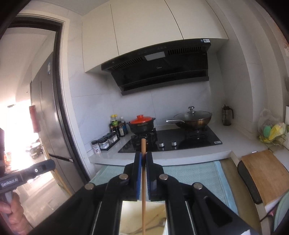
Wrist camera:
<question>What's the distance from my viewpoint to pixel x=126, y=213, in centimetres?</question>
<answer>27.0 cm.</answer>
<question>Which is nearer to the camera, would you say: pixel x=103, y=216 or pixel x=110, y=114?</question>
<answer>Pixel x=103, y=216.</answer>
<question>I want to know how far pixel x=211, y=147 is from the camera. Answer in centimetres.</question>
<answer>58.9 cm.</answer>
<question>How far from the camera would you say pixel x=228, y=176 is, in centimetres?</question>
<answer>38.5 cm.</answer>
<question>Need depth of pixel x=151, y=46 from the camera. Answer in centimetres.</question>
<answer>65.0 cm.</answer>
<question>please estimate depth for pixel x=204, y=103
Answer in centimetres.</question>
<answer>98.0 cm.</answer>
